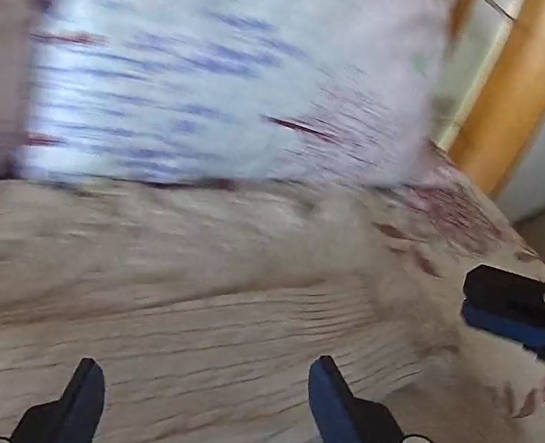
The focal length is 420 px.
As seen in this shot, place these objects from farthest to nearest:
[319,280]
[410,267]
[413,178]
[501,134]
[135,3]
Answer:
[501,134], [413,178], [410,267], [319,280], [135,3]

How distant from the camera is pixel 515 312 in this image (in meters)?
0.20

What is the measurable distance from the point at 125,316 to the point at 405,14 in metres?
0.33

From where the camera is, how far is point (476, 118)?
1.51m

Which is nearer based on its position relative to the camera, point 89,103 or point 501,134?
point 89,103

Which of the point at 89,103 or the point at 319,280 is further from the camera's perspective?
the point at 319,280

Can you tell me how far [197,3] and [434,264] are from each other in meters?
0.27

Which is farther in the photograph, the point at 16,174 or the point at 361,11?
the point at 361,11

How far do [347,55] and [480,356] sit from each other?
0.24 meters

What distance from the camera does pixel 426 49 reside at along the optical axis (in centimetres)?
36.0

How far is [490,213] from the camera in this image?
0.49 metres

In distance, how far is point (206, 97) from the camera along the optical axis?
25.5 centimetres

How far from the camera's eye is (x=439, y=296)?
0.30m

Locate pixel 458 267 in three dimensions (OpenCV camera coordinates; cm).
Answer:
(16.7, 3.6, 35.0)

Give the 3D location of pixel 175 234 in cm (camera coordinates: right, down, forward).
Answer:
(-5.9, 0.7, 25.3)

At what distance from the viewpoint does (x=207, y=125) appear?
0.26 meters

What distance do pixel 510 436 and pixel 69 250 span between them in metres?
0.29

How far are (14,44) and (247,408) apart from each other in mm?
241

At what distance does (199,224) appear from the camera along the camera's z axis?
26.6 centimetres

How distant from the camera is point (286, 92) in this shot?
287 millimetres

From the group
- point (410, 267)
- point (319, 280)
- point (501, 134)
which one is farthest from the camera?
point (501, 134)

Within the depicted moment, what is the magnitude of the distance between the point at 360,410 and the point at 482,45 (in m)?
1.69

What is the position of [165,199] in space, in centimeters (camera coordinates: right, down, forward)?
(-6.9, -1.5, 26.9)
